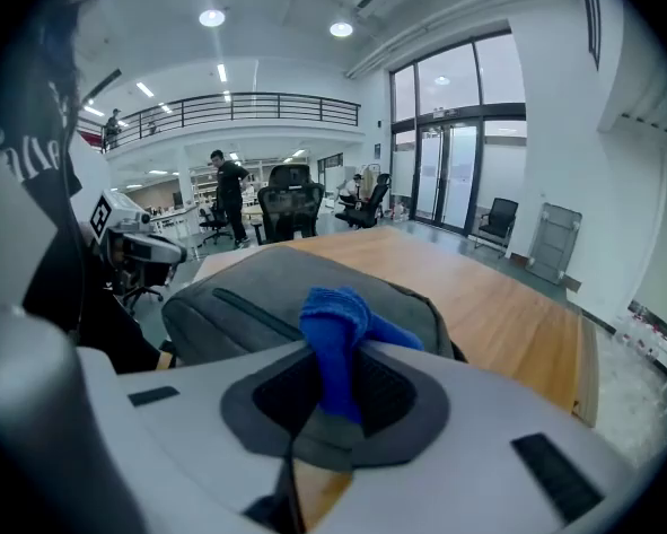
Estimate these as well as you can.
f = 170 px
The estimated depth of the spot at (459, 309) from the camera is 36.0 centimetres.
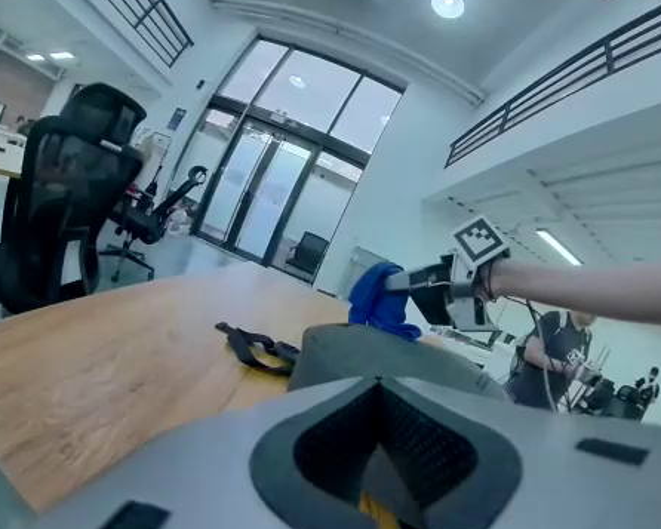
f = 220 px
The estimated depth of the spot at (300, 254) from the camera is 398.1 centimetres.
